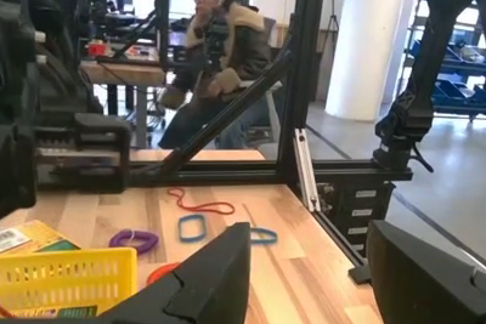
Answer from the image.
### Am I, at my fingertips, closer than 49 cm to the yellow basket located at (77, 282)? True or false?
True.

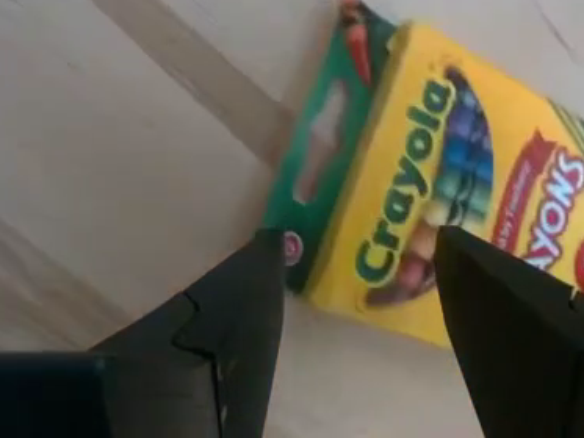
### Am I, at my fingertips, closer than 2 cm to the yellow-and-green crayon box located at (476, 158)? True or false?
False.

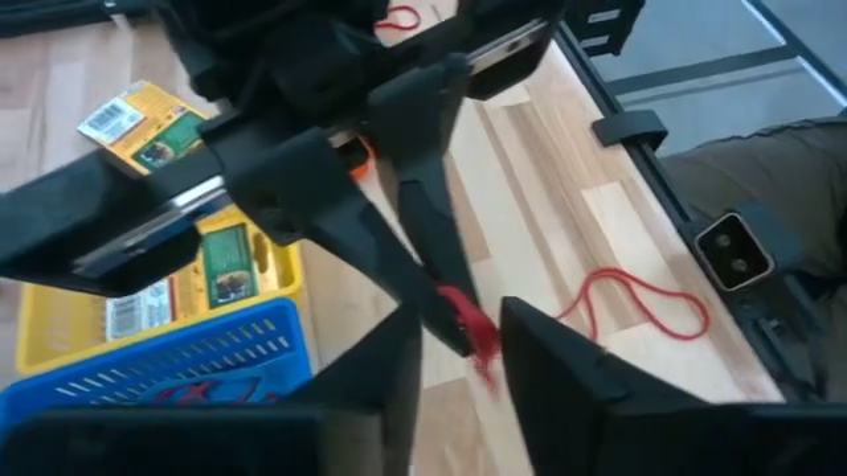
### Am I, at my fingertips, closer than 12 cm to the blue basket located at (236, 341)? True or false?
False.

